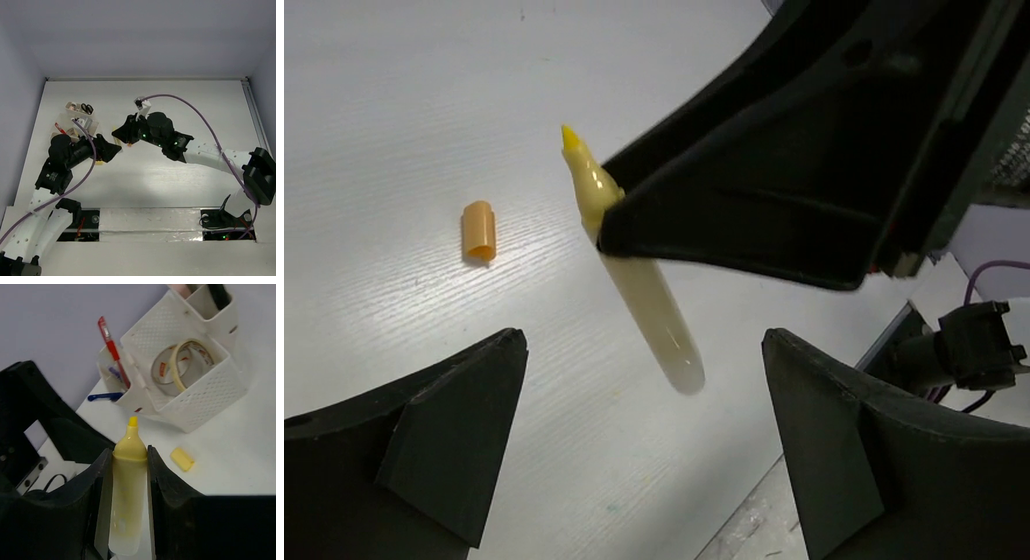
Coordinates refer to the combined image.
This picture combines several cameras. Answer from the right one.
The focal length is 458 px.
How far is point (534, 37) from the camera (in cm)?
45.9
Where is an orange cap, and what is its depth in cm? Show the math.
Position in the image: (479, 230)
Endpoints: (479, 201), (479, 265)
Size in pixels = 265 - 201 = 64 px
Physical size ≈ 4.9 cm
Distance from the camera = focal length × physical size / size in pixels = 458 × 4.9 / 64 = 35.1 cm
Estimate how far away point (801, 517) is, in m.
0.112
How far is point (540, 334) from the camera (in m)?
0.353
